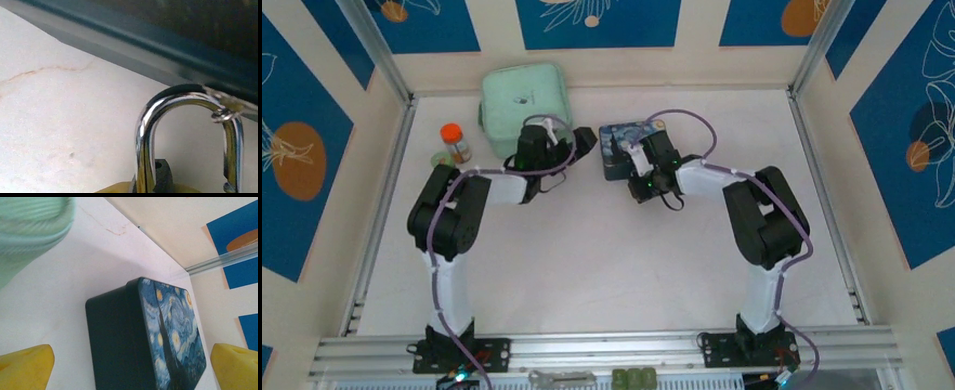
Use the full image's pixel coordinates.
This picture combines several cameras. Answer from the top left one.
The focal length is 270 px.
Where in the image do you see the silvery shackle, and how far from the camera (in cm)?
[144, 136], 6.8 cm

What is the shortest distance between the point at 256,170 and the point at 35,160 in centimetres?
9.3

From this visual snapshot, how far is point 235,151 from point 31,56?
0.096m

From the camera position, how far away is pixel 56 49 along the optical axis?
0.121 meters

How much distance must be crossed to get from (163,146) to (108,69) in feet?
0.131

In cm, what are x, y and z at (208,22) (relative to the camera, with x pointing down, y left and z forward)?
(-1.2, -1.3, 4.3)

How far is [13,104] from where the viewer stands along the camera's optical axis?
12.3 cm

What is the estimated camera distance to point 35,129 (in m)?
0.120

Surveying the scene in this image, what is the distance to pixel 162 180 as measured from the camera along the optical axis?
0.079 metres

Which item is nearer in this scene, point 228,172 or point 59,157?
point 228,172

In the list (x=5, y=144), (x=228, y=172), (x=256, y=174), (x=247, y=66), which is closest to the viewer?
(x=247, y=66)

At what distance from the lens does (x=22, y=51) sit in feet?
0.407

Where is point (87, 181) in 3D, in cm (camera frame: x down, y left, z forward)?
(3.6, 1.8, 11.3)

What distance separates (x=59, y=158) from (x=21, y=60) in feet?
0.155

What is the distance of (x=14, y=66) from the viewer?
4.90 inches

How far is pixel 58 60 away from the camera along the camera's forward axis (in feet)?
0.394

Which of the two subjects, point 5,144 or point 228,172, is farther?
point 5,144

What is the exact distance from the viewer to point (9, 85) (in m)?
0.124
